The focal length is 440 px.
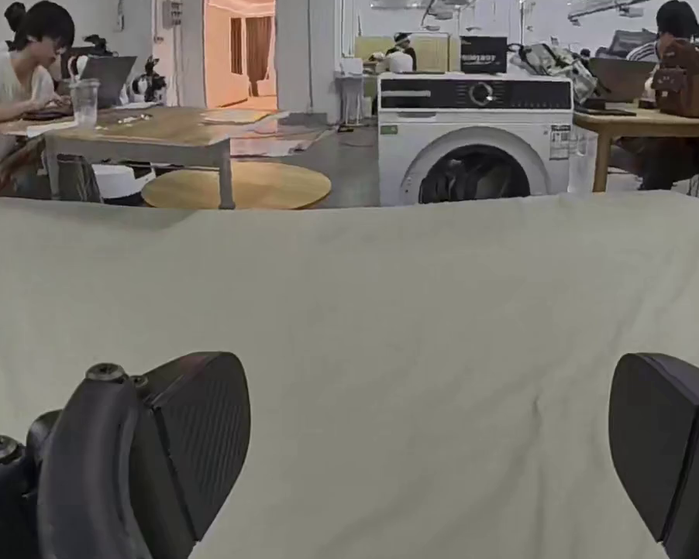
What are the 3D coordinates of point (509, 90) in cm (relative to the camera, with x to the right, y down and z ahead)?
(44.9, -52.5, 110.0)

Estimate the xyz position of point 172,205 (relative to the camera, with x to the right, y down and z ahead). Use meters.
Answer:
(-0.633, -0.230, 1.491)

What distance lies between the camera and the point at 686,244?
641mm

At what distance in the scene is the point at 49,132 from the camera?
1.014 m

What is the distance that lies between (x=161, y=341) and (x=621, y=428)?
1.681 feet

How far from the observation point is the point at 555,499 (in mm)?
293

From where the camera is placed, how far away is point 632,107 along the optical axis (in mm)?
1255

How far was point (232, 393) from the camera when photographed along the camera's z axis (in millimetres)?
123

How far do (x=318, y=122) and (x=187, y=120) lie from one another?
5022 mm

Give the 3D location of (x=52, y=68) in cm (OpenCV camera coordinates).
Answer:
(-117.1, -68.8, 131.9)

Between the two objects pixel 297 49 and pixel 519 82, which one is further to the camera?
pixel 297 49

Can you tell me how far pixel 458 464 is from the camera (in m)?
0.342

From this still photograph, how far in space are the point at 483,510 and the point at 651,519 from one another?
250 millimetres

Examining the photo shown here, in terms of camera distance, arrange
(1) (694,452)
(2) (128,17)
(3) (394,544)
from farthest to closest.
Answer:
(2) (128,17) > (3) (394,544) > (1) (694,452)

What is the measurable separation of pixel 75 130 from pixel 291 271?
0.835 m

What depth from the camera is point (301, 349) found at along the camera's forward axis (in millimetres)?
505

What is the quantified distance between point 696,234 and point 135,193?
2.931 metres

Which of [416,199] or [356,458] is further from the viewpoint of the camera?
[416,199]

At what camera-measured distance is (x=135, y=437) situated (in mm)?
83

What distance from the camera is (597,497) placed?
284 mm

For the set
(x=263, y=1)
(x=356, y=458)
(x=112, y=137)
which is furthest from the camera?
(x=263, y=1)

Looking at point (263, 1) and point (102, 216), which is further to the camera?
point (263, 1)

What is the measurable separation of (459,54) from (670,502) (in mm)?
7493
